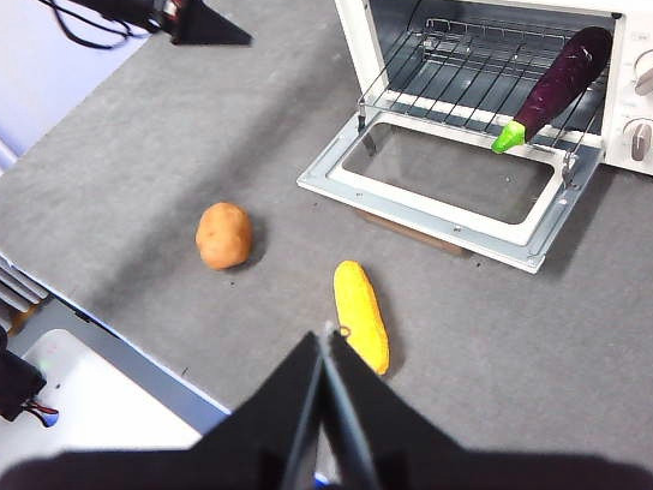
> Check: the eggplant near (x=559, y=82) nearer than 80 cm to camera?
yes
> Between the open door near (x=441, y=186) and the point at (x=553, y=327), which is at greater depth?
open door near (x=441, y=186)
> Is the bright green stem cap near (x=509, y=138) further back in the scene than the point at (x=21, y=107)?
no
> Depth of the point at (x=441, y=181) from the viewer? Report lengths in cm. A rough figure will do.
63
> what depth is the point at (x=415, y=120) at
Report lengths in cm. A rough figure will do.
65
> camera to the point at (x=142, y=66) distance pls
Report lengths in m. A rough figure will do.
0.97
